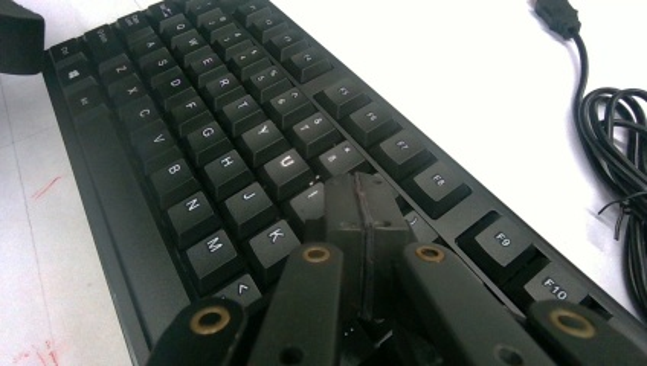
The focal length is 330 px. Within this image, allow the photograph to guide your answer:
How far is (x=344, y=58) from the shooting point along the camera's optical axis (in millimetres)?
189

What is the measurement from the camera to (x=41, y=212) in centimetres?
14.4

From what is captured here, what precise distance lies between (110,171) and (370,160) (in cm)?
10.4

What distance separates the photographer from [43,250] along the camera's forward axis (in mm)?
135

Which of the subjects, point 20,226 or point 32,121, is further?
point 32,121

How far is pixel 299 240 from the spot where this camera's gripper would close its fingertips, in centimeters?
2.2

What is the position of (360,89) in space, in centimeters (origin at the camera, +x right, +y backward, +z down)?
(1.7, -14.5, -4.1)

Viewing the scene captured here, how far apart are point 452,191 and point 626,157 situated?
8.6 centimetres

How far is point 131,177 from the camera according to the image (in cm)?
13.1

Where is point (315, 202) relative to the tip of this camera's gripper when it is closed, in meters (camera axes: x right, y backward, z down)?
(-0.012, -0.004, 0.000)

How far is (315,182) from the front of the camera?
12.4 centimetres

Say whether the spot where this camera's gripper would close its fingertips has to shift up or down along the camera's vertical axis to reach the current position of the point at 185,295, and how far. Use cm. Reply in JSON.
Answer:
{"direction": "down", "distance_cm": 2.9}

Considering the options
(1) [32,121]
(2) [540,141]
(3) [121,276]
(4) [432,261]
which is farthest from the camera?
(1) [32,121]

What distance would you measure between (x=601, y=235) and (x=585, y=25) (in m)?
0.145

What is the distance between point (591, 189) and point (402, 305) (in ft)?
0.399

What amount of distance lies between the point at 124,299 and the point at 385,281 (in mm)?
88

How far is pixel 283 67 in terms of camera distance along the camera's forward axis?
16.4cm

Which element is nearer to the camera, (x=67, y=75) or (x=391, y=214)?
(x=391, y=214)

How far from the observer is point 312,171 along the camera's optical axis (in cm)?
12.5

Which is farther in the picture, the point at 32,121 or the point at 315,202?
the point at 32,121

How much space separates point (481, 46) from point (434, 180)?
0.120m

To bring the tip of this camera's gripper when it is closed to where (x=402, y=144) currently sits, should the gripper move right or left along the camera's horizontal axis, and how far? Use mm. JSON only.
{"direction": "right", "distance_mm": 22}

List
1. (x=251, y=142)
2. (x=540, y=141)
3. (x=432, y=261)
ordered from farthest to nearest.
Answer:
(x=540, y=141) → (x=251, y=142) → (x=432, y=261)

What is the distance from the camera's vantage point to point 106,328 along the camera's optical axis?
0.386 ft

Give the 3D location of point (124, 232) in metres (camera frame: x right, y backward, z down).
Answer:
(-0.071, -0.119, 0.018)

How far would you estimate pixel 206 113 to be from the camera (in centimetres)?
14.4

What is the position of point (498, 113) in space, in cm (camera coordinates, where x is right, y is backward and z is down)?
(8.7, -16.5, -3.4)
